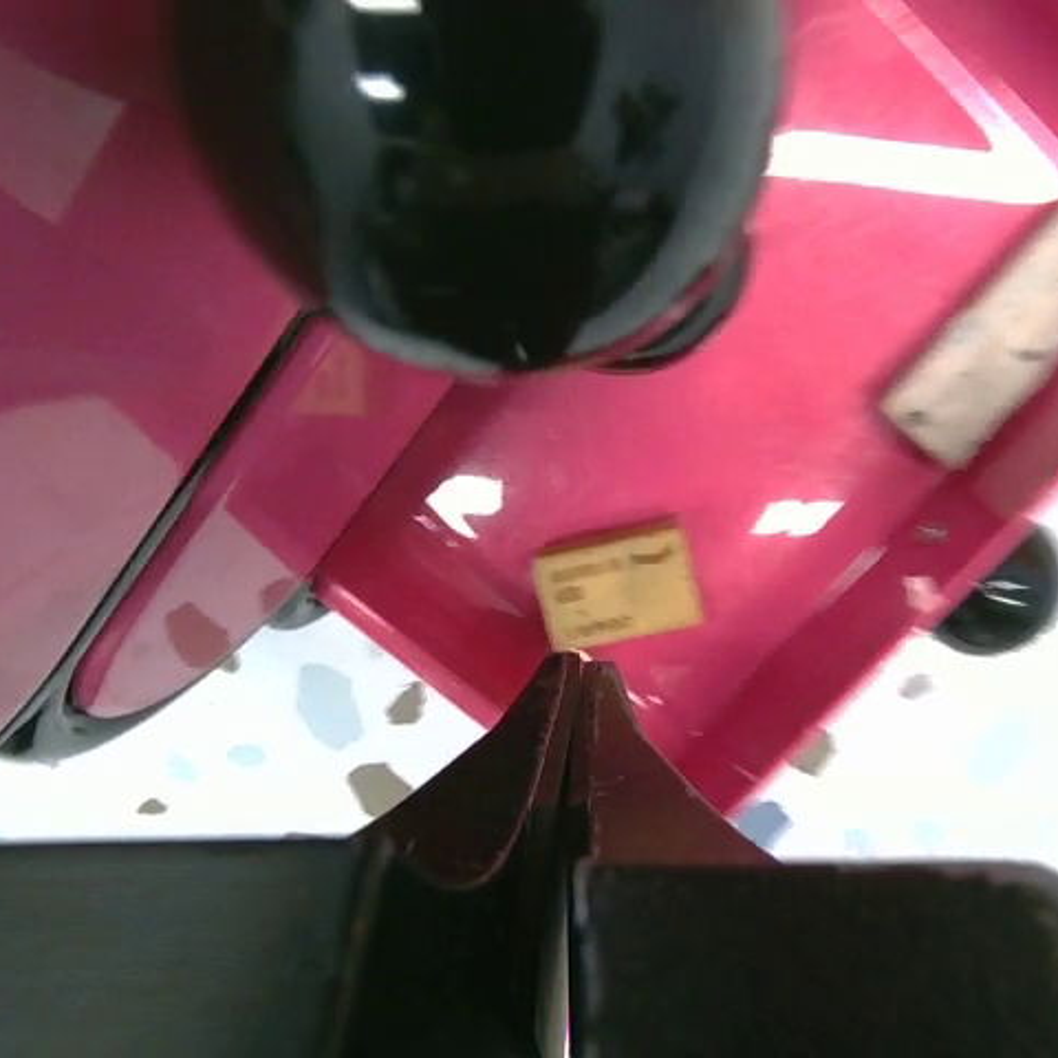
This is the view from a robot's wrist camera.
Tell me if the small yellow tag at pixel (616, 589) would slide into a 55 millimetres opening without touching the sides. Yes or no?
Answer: Yes.
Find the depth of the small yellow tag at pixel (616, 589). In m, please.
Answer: About 0.180 metres.
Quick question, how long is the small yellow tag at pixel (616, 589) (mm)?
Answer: About 33 millimetres.
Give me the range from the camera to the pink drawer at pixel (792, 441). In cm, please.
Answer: About 18.8 centimetres.
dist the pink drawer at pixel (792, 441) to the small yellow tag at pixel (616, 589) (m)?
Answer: About 0.050 metres.
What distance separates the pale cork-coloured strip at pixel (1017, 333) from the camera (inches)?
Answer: About 7.2 inches.
